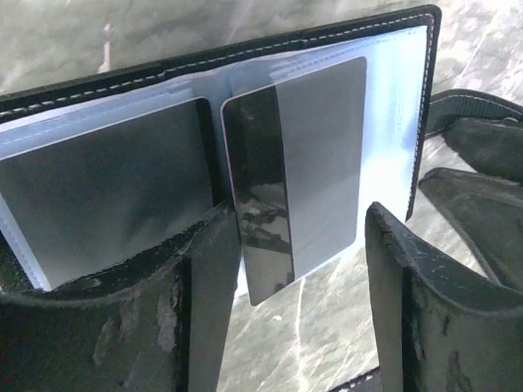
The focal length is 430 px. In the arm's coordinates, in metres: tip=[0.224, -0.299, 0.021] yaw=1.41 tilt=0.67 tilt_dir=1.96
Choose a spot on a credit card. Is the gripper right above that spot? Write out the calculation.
Credit card: pixel (318, 155)
Where the gripper would land: (293, 197)
Error right in the picture ~ 0.010 m
Error up in the picture ~ 0.015 m
Picture right, in the arm's axes = (cos(yaw), sin(yaw)) = (cos(1.41), sin(1.41)) = (0.160, 0.987)
Picture up, in the arm's axes = (-sin(yaw), cos(yaw)) = (-0.987, 0.160)
Move = error right * picture right + error up * picture up = 0.010 * (0.160, 0.987) + 0.015 * (-0.987, 0.160) = (-0.013, 0.012) m
New position = tip + move = (0.224, -0.299) + (-0.013, 0.012) = (0.211, -0.287) m
Distance to move = sqrt((-0.013)**2 + 0.012**2) = 0.018 m
Lined up (within 0.02 m)? 0.018 < 0.02, so yes
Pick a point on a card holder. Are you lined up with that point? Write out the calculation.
Card holder: pixel (393, 114)
Where the gripper would land: (293, 197)
Error right in the picture ~ 0.043 m
Error up in the picture ~ 0.021 m
Picture right, in the arm's axes = (cos(yaw), sin(yaw)) = (cos(1.41), sin(1.41)) = (0.160, 0.987)
Picture up, in the arm's axes = (-sin(yaw), cos(yaw)) = (-0.987, 0.160)
Move = error right * picture right + error up * picture up = 0.043 * (0.160, 0.987) + 0.021 * (-0.987, 0.160) = (-0.014, 0.046) m
New position = tip + move = (0.224, -0.299) + (-0.014, 0.046) = (0.210, -0.253) m
Distance to move = sqrt((-0.014)**2 + 0.046**2) = 0.048 m
Lined up (within 0.02 m)? 0.048 >= 0.02, so no
